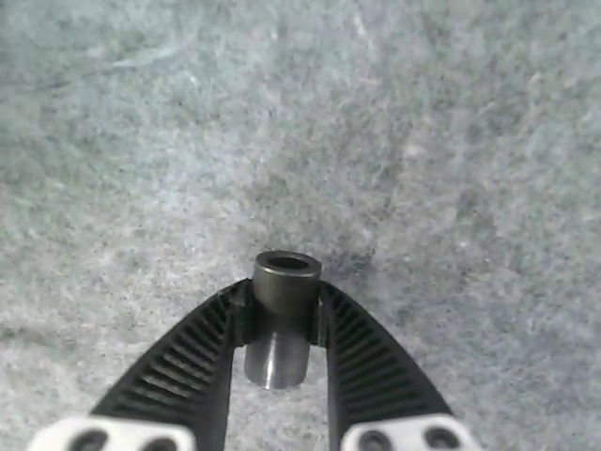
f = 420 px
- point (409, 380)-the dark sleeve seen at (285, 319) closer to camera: point (409, 380)
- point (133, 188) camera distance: 125 millimetres
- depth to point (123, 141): 122 millimetres
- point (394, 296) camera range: 128 millimetres
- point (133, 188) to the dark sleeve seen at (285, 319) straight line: 59 millimetres
